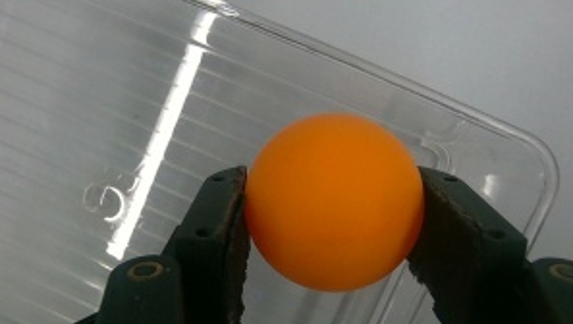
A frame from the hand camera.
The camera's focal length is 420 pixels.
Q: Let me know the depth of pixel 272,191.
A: The depth is 7.8 cm.
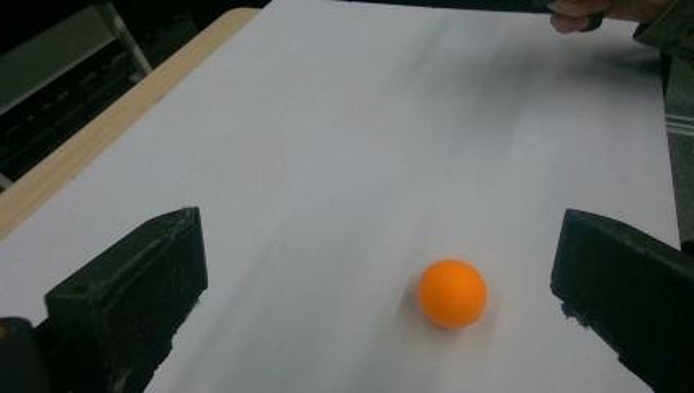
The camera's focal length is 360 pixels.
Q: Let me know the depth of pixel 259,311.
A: The depth is 24.7 cm.
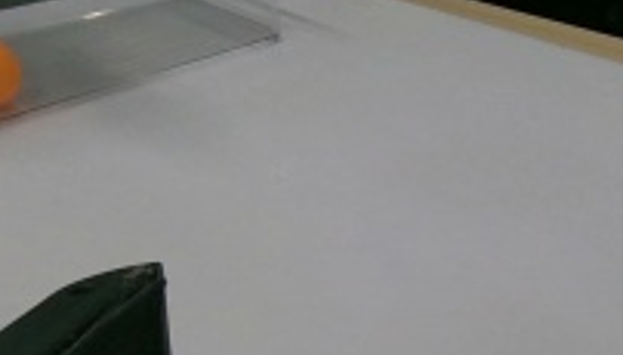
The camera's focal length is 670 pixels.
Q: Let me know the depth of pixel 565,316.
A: The depth is 23.5 cm.
